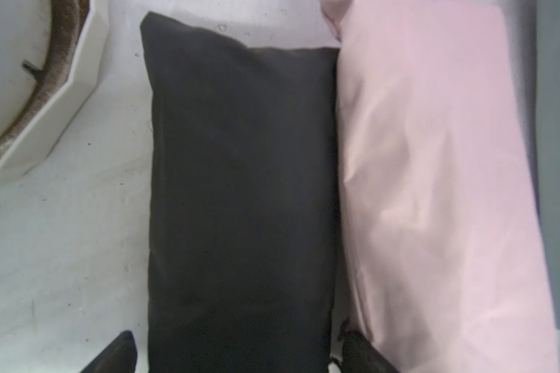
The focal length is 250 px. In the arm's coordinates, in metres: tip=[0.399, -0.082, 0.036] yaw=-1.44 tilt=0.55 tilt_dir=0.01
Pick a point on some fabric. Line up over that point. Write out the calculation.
Fabric: pixel (260, 339)
Spot straight below the gripper: (244, 345)
Offset right in the picture ≈ 0.004 m
Offset up in the picture ≈ 0.008 m
Picture right, in the arm's axes = (cos(yaw), sin(yaw)) = (cos(-1.44), sin(-1.44)) = (0.130, -0.991)
Picture up, in the arm's axes = (-sin(yaw), cos(yaw)) = (0.991, 0.130)
Move = offset right * picture right + offset up * picture up = 0.004 * (0.130, -0.991) + 0.008 * (0.991, 0.130) = (0.008, -0.003) m
New position = tip + move = (0.399, -0.082) + (0.008, -0.003) = (0.407, -0.085) m
Distance to move = sqrt(0.008^2 + (-0.003)^2) = 0.009 m
Lined up to begin with (within 0.02 m)? 0.009 < 0.02, so yes
